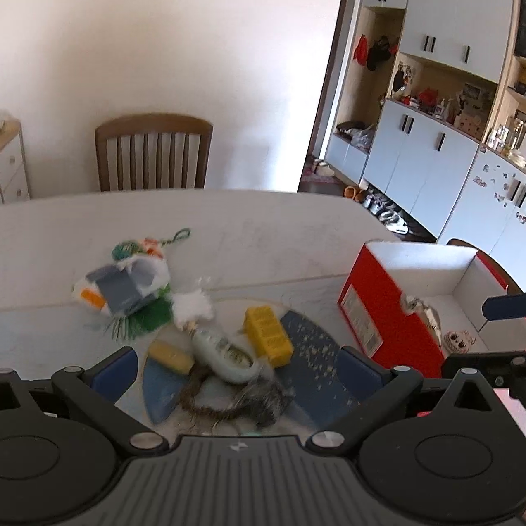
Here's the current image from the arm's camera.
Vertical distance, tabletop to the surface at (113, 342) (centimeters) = 0.0
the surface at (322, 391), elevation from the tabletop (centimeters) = 0.0
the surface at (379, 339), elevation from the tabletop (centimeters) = 4.1
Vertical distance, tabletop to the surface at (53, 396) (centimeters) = 20.7
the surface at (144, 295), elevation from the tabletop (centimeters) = 3.8
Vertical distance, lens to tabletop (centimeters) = 29.5
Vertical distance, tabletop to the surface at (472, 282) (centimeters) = 5.8
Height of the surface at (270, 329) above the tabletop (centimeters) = 3.0
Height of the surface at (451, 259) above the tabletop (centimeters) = 8.7
